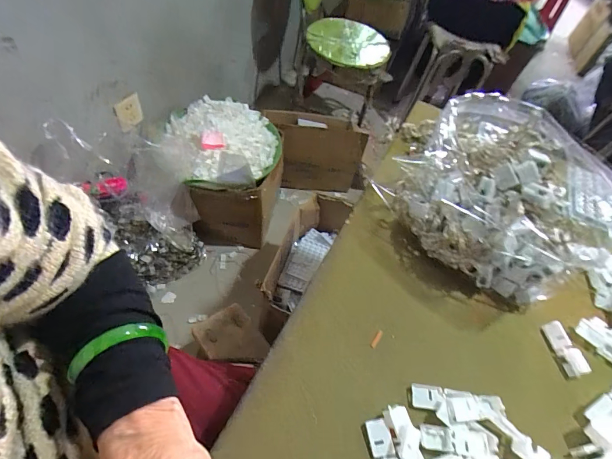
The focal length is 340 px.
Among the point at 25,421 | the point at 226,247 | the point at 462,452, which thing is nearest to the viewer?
the point at 25,421

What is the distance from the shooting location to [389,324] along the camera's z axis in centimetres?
36.9

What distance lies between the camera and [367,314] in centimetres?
36.8

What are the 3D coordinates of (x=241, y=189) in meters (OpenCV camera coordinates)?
(-0.188, -0.115, 0.979)

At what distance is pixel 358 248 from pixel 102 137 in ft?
2.74

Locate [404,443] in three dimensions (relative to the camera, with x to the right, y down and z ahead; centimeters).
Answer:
(8.0, 17.6, 28.5)

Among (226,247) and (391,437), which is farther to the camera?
(226,247)

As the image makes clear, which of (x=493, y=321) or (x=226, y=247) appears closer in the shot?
(x=493, y=321)

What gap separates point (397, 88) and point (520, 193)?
1648 mm

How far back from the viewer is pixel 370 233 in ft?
1.44

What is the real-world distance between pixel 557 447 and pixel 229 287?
0.95m

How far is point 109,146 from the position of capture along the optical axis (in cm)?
92.4

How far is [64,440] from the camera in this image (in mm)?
278

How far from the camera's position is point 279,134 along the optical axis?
1.13 m

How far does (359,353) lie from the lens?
34.4 centimetres

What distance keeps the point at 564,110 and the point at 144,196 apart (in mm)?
2152

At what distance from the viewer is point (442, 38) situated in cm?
144.6

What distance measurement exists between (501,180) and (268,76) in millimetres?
1686

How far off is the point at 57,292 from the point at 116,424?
111 millimetres

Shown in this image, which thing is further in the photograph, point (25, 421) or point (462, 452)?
point (462, 452)

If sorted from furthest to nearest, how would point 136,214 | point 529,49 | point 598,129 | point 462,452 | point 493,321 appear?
point 529,49, point 598,129, point 136,214, point 493,321, point 462,452

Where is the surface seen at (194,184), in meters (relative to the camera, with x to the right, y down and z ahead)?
(-0.312, -0.124, 0.946)

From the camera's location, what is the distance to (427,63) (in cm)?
155.4
